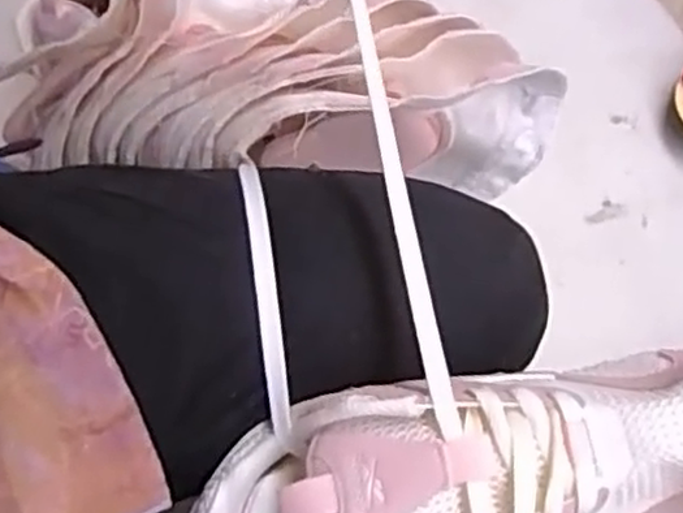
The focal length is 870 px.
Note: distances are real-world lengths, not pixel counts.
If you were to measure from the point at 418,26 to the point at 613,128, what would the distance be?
38.0 cm

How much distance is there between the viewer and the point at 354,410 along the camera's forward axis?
1.132 feet

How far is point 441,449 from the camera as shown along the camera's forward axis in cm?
34.0

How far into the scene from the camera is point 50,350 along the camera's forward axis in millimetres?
356

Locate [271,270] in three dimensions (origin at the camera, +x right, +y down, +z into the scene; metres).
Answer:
(-0.029, 0.005, 0.383)

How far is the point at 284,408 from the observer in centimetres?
38.0

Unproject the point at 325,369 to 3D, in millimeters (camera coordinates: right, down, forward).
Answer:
(-5, 47, 378)

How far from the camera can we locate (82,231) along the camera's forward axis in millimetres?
377

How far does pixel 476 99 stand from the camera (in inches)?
20.96

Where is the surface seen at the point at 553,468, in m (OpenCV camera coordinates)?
(0.082, 0.081, 0.337)

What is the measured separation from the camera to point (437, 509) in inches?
13.14

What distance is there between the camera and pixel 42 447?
329 millimetres

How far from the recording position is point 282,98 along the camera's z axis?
1.627 feet
